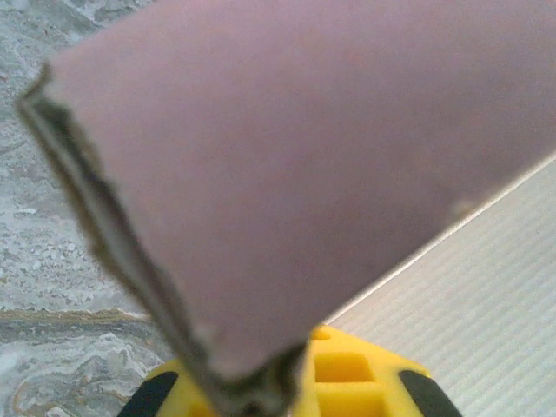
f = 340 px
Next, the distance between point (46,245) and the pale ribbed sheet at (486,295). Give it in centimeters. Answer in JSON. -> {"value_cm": 19.7}
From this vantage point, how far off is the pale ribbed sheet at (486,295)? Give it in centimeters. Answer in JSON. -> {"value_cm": 14.7}
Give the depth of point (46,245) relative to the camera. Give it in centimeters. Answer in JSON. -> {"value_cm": 15.3}
